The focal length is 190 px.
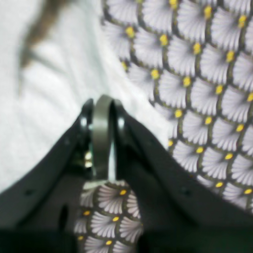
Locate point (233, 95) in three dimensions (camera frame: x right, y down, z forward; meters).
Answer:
(0.090, -0.026, 0.172)

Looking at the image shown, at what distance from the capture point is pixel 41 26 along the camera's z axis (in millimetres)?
150

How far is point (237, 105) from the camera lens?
0.17 metres

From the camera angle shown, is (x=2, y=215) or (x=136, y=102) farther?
(x=136, y=102)

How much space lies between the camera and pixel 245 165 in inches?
7.27

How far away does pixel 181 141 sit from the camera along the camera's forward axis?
17.7 cm

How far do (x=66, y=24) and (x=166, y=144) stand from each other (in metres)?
0.13

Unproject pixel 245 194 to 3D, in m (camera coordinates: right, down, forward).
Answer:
(0.110, 0.064, 0.190)

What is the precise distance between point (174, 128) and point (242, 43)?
87 mm

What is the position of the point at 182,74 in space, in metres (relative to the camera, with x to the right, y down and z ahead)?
(0.046, -0.043, 0.166)

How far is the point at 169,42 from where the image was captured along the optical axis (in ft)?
0.53

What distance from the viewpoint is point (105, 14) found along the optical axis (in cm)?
15.3

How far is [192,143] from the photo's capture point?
0.18 meters

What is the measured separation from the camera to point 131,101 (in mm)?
165

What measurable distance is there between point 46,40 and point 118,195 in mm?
151

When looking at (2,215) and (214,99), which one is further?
(214,99)

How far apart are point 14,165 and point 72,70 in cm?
9.9

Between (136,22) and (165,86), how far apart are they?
0.06 meters

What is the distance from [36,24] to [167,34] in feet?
0.35

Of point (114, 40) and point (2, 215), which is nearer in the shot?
point (2, 215)

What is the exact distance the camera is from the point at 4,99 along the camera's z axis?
15.7 cm
